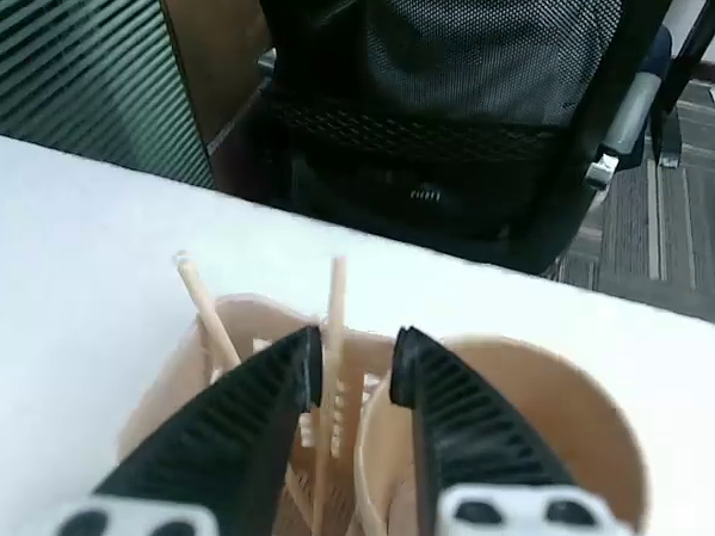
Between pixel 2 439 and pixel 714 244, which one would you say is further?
pixel 714 244

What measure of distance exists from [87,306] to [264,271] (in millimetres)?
134

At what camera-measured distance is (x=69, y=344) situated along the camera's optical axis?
0.383 meters

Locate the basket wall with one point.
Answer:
(170, 381)

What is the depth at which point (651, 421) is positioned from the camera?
34.4cm

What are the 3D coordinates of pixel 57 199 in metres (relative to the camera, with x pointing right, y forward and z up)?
(-0.263, 0.471, 0.060)

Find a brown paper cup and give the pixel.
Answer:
[529, 405]

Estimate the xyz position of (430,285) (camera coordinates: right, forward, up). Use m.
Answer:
(0.054, 0.407, -0.013)

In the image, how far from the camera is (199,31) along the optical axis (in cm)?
90.8

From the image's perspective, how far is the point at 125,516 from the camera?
2.94 inches

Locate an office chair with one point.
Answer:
[468, 118]

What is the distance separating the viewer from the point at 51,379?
36.6 cm

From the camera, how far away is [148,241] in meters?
0.441

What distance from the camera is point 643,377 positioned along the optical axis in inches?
14.25

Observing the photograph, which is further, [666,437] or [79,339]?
[79,339]

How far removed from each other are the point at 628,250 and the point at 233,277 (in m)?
1.275

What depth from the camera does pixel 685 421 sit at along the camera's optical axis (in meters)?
0.344

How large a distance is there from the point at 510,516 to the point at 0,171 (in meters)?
0.557

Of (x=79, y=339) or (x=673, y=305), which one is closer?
(x=79, y=339)

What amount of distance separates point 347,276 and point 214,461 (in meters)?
0.324
